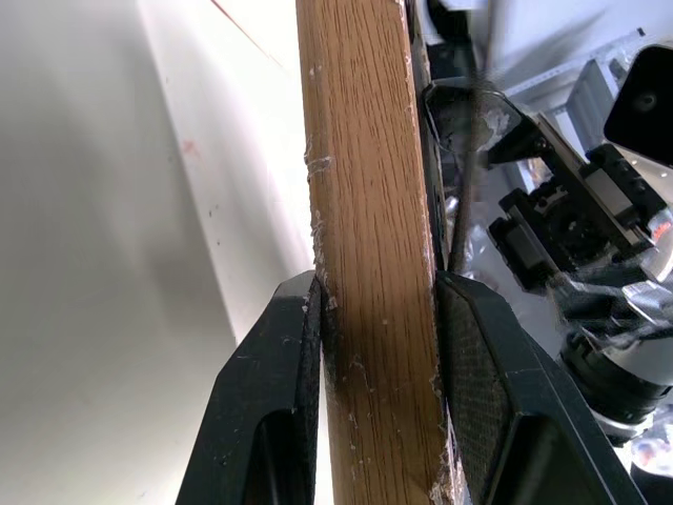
**Question:** Guess how far the surface at x=208, y=25 is from the lens. In centimetres, please.
**Answer:** Maybe 28.1 cm.

**Question:** Guess how far the surface at x=210, y=207 is from the lens. In centimetres, please.
**Answer:** Maybe 21.1 cm.

**Question:** Guess how far the surface at x=504, y=330 is from the lens. In centimetres, please.
**Answer:** Maybe 6.8 cm.

**Question:** Guess how far the surface at x=136, y=98 is from the lens. In centimetres, please.
**Answer:** Maybe 18.6 cm.

**Question:** Guess how far the surface at x=366, y=395 is from the lens. In centimetres, please.
**Answer:** Maybe 8.5 cm.

**Question:** Guess how far the surface at x=442, y=280 is from the lens. In centimetres, please.
**Answer:** Maybe 8.9 cm.

**Question:** How far does the camera sit from the surface at x=179, y=233? In centimetres, please.
**Answer:** 18.3 cm from the camera.

**Question:** Between the surface at x=136, y=98 and the surface at x=366, y=395, how far is it? In centimetres, please.
**Answer:** It comes to 17.1 cm.

